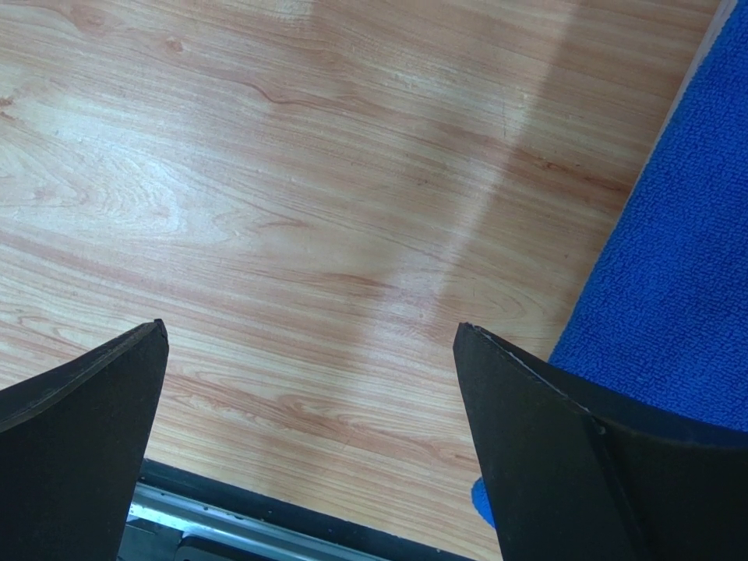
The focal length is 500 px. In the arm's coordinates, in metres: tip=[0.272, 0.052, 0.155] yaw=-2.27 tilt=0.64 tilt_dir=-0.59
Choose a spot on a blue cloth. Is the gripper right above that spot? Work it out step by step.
Blue cloth: at (689, 333)
Spot straight below the gripper: (333, 248)
Gap right in the picture ≈ 0.114 m
Gap up in the picture ≈ -0.001 m
Picture right, in the arm's axes = (cos(yaw), sin(yaw)) = (cos(-2.27), sin(-2.27)) = (-0.644, -0.765)
Picture up, in the arm's axes = (-sin(yaw), cos(yaw)) = (0.765, -0.644)
Move = gap right × picture right + gap up × picture up = 0.114 × (-0.644, -0.765) + (-0.001) × (0.765, -0.644) = (-0.074, -0.087) m
Goal = tip + move = (0.272, 0.052) + (-0.074, -0.087) = (0.198, -0.035) m
Length of the move = √((-0.074)² + (-0.087)²) = 0.114 m
Lined up (within 0.02 m)? 0.114 ≥ 0.02, so no
